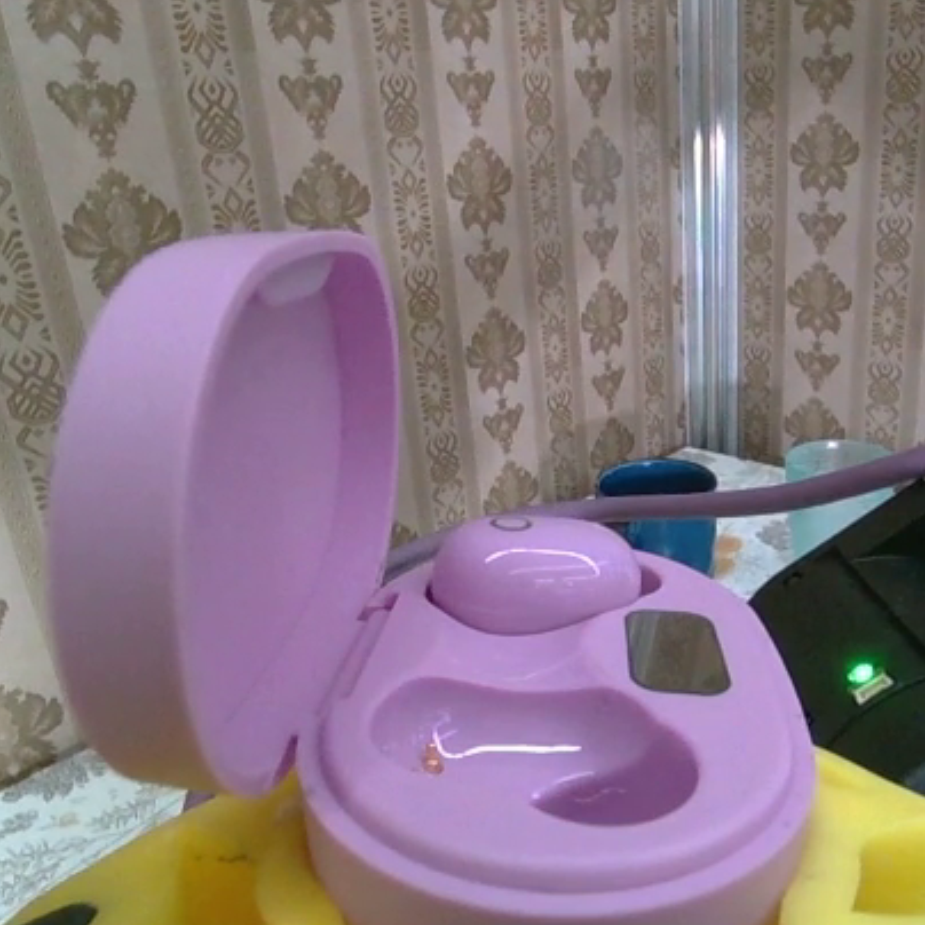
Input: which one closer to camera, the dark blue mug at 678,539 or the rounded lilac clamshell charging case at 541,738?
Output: The rounded lilac clamshell charging case, I think.
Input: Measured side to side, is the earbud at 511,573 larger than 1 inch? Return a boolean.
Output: false
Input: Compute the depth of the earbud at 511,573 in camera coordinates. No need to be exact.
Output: It's about 3 inches away.
